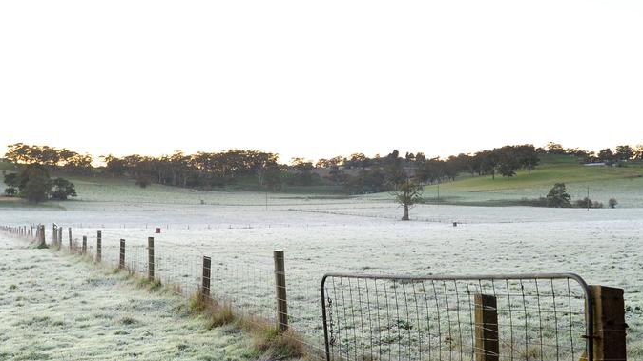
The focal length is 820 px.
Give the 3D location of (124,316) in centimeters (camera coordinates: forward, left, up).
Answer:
(1566, 360, -250)

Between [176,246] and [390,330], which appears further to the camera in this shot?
[176,246]

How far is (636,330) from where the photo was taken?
39.5 feet

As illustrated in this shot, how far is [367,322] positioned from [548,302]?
382 centimetres

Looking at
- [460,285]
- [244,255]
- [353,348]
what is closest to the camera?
[353,348]

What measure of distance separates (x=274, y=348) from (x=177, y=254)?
24777 mm

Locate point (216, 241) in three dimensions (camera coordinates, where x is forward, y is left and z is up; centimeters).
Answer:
(4829, 601, -350)

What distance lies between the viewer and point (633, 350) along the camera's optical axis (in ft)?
34.8

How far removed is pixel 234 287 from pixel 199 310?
17.3ft

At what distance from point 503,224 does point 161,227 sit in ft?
106

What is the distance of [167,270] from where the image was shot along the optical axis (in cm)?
2622

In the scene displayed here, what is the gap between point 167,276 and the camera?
23.0 m

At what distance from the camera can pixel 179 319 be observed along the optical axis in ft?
49.4

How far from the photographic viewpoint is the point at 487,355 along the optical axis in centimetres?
753

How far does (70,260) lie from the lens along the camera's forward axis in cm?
3049

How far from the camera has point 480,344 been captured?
750 cm

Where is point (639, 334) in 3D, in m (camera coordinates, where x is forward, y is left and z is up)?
(11.69, -4.63, -2.26)

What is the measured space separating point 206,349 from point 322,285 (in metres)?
2.94

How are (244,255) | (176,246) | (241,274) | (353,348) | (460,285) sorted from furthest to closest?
(176,246)
(244,255)
(241,274)
(460,285)
(353,348)

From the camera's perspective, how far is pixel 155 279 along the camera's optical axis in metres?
20.6

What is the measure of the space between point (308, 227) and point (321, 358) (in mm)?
64026

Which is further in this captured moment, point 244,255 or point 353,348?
point 244,255
